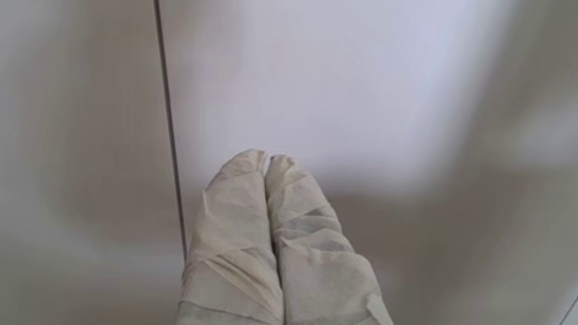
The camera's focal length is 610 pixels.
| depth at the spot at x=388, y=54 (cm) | 52.0 |
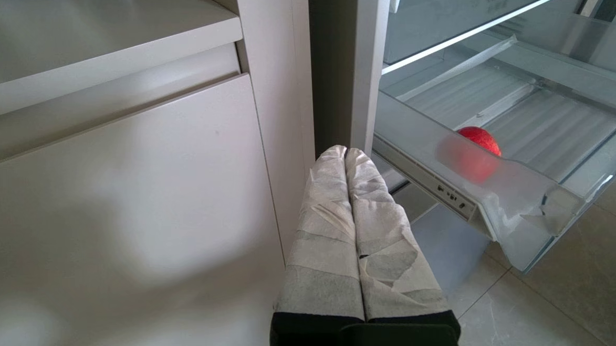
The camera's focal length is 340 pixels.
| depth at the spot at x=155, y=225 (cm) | 34.2 |
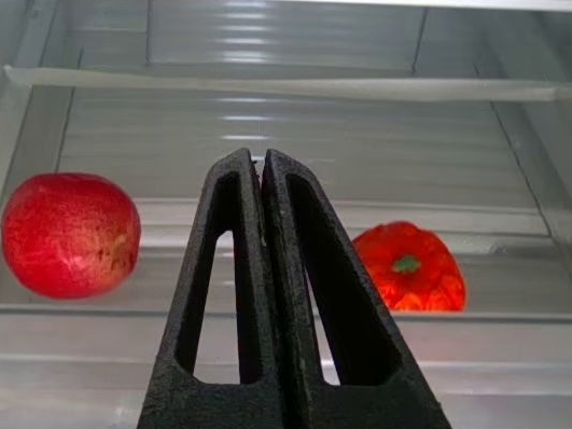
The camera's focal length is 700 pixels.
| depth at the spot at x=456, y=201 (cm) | 54.7 |
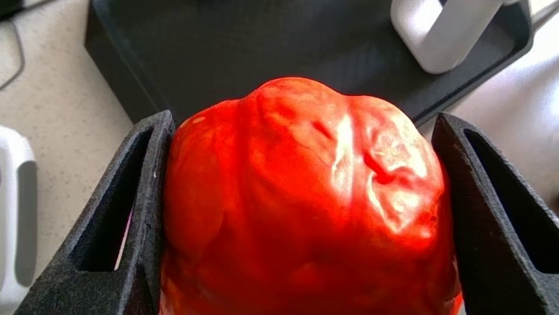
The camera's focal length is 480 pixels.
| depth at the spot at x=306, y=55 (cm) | 49.0 |
